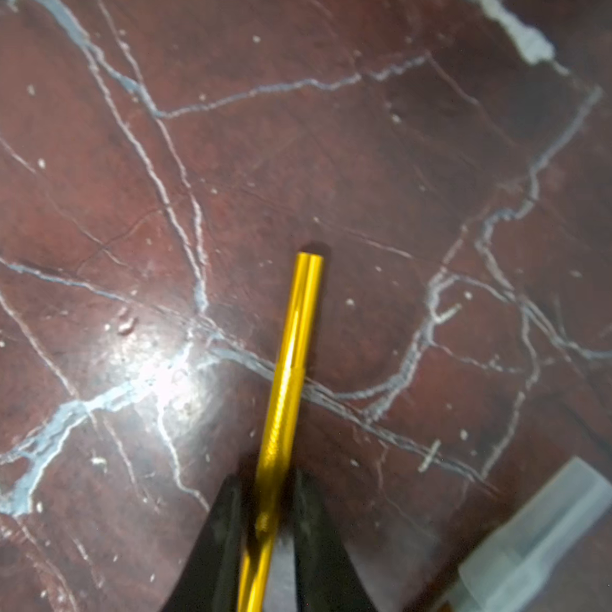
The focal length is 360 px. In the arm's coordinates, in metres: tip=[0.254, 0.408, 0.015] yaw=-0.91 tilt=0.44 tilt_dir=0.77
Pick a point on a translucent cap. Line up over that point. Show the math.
Translucent cap: at (506, 571)
Spot straight below the gripper: (265, 493)
Offset right in the image ≈ 0.058 m
Offset up in the image ≈ -0.011 m
Image right, in the arm's axes = (cos(yaw), sin(yaw)) = (cos(-0.91), sin(-0.91)) = (0.614, -0.790)
Image up, in the arm's axes = (-sin(yaw), cos(yaw)) = (0.790, 0.614)
Move = offset right × image right + offset up × image up = 0.058 × (0.614, -0.790) + (-0.011) × (0.790, 0.614) = (0.027, -0.053) m
New position = tip + move = (0.254, 0.408) + (0.027, -0.053) = (0.281, 0.355) m
Length of the move = √(0.027² + (-0.053)²) = 0.059 m
Lined up already (within 0.02 m)? 0.059 ≥ 0.02, so no
